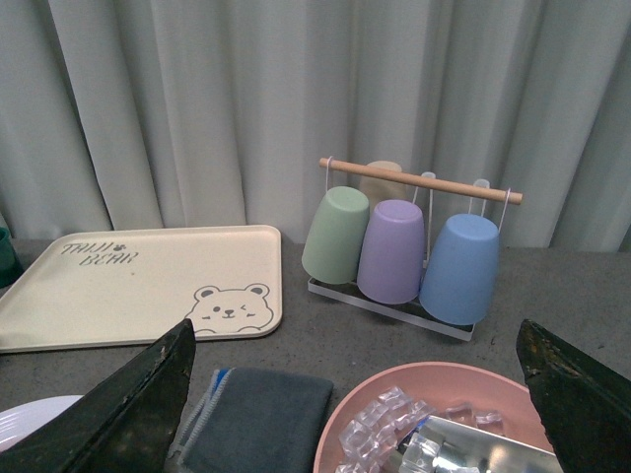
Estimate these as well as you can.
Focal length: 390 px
(1) up/down in my cam frame to face the white plate at (21, 421)
A. up
B. down
Solution: B
(2) How far should you strafe to line up with the white plate at (21, 421)?
A. right by 11.0 inches
B. left by 11.0 inches
Solution: B
(3) Along the gripper's pointing direction, how far is the fingertip plane from the white plate at (21, 421)?
A. 3.0 inches
B. 5.9 inches
Solution: B
